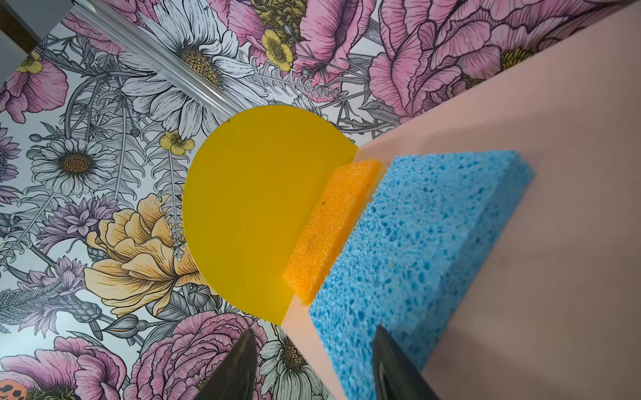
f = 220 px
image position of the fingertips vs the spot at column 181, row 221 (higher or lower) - lower
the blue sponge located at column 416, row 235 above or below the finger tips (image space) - above
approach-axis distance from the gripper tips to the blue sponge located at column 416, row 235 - 3 cm
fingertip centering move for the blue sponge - right 5 cm; up 3 cm
